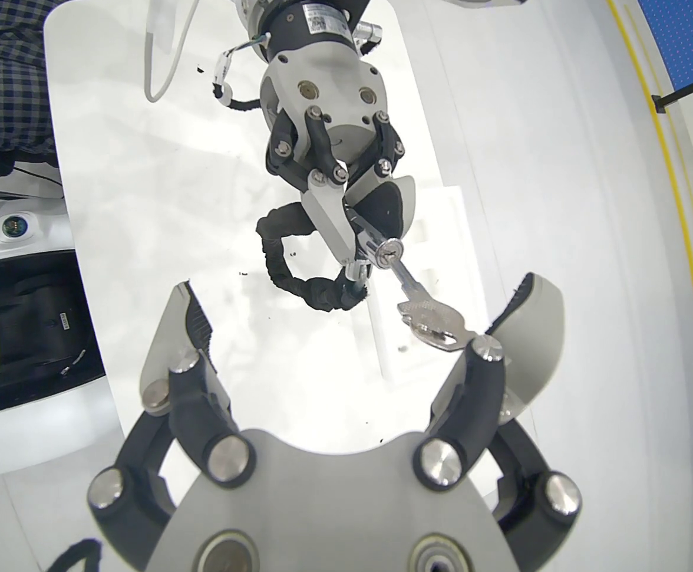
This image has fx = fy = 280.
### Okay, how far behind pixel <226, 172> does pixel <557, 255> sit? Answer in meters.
Behind pixel <226, 172>, at a greater camera distance, sits pixel <557, 255>, by 1.035 meters.

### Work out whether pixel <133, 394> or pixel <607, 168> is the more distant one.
Given pixel <133, 394> and pixel <607, 168>, the farther one from the lens is pixel <607, 168>.

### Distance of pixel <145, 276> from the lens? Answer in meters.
Pixel <145, 276> is at a depth of 0.392 meters.

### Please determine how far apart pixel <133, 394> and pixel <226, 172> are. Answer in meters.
Measured in 3D, the distance from pixel <133, 394> to pixel <226, 172> is 0.347 meters.

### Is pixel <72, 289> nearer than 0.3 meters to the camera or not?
No

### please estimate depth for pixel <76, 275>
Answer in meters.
Relative to the camera, pixel <76, 275> sits at a depth of 0.617 meters.

